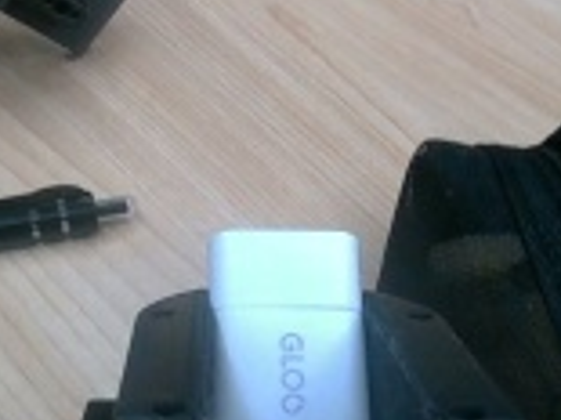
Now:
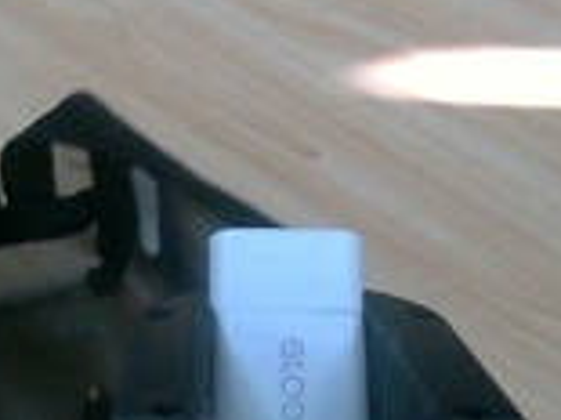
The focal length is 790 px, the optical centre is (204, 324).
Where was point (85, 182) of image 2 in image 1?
out of view
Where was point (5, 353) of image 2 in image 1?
hidden
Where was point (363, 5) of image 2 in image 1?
out of view
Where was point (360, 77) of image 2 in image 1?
out of view
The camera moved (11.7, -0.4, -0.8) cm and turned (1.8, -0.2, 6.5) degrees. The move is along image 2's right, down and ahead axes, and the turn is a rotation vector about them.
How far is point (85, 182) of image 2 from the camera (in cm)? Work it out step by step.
Same point in image 1: out of view, so can't triangulate
Depth by eye: about 19.7 cm
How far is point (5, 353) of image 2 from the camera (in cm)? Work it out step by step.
Same point in image 1: hidden, so can't triangulate
Depth by eye: about 21.1 cm
